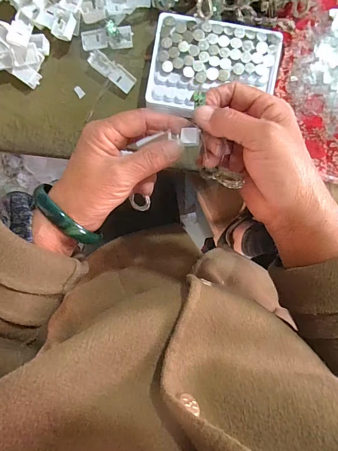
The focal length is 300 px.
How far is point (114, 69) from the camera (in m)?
0.332
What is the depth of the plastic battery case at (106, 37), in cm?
33.2
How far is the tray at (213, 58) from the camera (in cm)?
31.3
